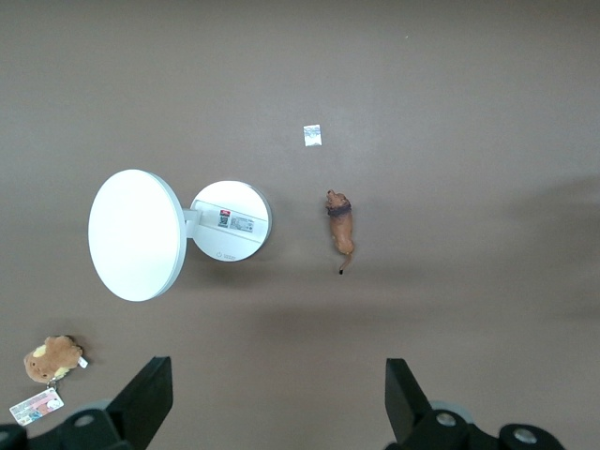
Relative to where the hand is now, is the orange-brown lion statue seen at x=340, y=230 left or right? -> Should be right.
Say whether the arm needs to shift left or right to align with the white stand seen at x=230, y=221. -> Left!
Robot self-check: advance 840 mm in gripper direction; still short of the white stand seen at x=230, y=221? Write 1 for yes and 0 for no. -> 0
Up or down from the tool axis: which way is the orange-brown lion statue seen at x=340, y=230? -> Move up.
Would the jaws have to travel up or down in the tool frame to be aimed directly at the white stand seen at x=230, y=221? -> It's up.
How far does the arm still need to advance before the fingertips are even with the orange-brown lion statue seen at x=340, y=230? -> Close to 34 cm.
